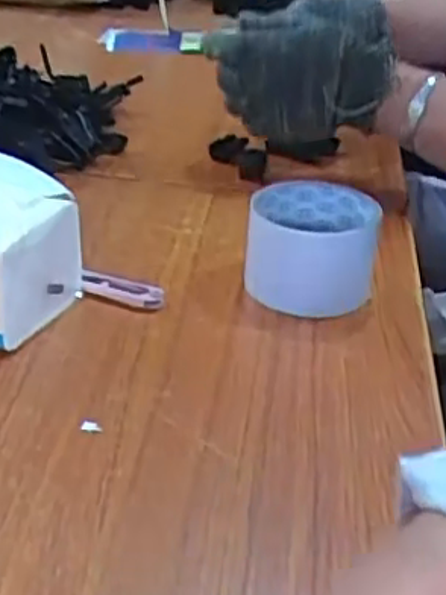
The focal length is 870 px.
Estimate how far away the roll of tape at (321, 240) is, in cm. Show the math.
Opposite edges: (245, 248), (378, 248)
Real size ≈ 9.0 cm
Apparent size = 378 − 245 = 133 px
Depth = focal length × real size ÷ apparent size = 870 × 9.0 ÷ 133 = 58.9 cm
